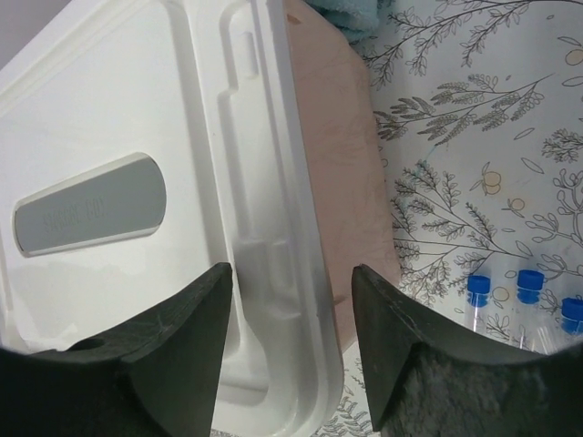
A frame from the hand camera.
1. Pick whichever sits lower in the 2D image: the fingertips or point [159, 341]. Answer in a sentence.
Point [159, 341] is lower in the 2D image.
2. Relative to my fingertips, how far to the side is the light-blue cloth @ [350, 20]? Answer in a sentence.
Measured left/right from the fingertips, the light-blue cloth sits 35mm to the right.
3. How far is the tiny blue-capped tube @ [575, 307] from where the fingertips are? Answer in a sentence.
The straight-line distance between the gripper tips and the tiny blue-capped tube @ [575, 307] is 163mm.
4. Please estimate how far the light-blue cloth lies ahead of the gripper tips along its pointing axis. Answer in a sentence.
The light-blue cloth lies ahead of the gripper tips, along the gripper axis, by 166mm.
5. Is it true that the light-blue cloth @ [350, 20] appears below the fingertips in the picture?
No.
